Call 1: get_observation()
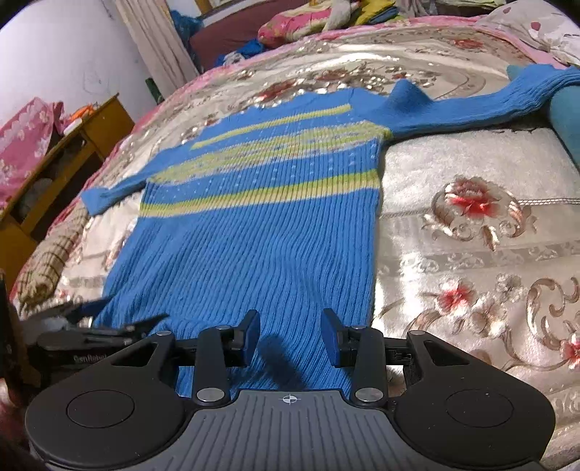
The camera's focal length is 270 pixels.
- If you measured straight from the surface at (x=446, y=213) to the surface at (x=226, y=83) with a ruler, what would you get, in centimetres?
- Approximately 82.6 centimeters.
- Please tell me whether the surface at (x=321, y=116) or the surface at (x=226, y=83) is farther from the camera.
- The surface at (x=226, y=83).
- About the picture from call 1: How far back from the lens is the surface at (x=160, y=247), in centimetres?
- Approximately 29.0 centimeters.
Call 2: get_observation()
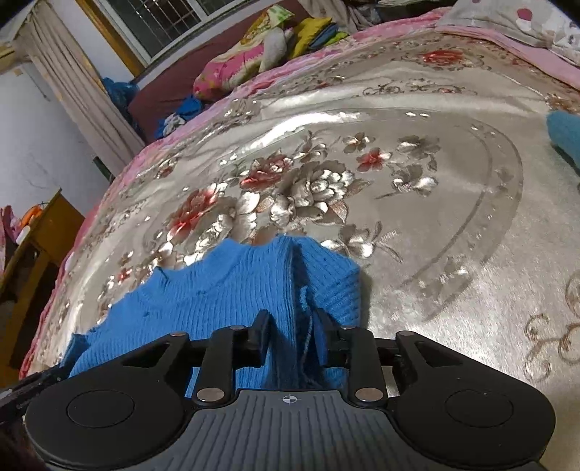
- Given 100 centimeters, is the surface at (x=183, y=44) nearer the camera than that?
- Nope.
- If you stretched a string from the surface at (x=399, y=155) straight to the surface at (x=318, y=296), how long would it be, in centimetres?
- Approximately 19.1 centimeters.
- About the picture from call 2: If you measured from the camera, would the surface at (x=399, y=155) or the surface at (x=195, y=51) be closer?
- The surface at (x=399, y=155).
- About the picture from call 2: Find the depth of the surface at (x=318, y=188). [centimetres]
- Approximately 28.7 centimeters.
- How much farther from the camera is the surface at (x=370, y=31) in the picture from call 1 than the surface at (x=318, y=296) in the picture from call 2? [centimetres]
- 56.3 centimeters.
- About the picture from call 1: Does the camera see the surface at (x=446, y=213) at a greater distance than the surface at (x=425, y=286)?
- Yep.
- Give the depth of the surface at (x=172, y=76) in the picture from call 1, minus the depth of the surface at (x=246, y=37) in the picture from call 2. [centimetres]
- 52.0 centimeters.
